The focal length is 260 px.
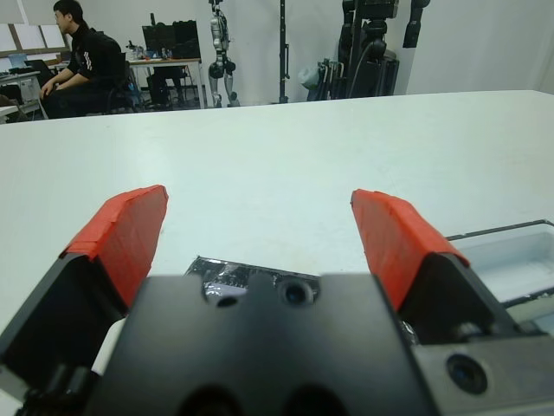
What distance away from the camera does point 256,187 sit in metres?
0.28

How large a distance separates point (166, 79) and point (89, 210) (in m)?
3.10

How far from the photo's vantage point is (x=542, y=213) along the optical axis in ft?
0.74

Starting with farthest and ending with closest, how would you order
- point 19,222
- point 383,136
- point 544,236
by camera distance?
1. point 383,136
2. point 19,222
3. point 544,236

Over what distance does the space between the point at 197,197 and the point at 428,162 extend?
28.4 cm

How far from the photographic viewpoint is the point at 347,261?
0.18 meters

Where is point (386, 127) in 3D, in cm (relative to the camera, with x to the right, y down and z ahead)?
(22.2, -15.9, 45.9)

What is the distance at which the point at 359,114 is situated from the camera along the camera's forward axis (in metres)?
0.55

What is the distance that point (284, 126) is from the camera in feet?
1.58

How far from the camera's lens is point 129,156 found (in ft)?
1.19

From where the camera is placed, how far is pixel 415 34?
1395mm

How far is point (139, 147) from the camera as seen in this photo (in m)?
0.39

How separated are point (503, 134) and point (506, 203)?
0.879 ft

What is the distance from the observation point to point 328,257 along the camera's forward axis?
0.18 metres

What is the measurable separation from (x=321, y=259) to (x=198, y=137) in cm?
33.2

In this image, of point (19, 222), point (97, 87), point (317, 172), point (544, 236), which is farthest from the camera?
point (97, 87)

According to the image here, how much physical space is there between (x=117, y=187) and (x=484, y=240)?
0.32 metres

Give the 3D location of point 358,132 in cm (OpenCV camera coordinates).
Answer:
(16.7, -14.5, 44.1)

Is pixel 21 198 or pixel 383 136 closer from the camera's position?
pixel 21 198

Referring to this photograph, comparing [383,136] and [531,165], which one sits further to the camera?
[383,136]

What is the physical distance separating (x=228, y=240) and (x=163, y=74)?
3194 millimetres

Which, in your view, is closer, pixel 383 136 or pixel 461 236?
pixel 461 236

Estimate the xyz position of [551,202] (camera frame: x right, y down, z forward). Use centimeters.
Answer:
(28.0, -1.5, 24.0)
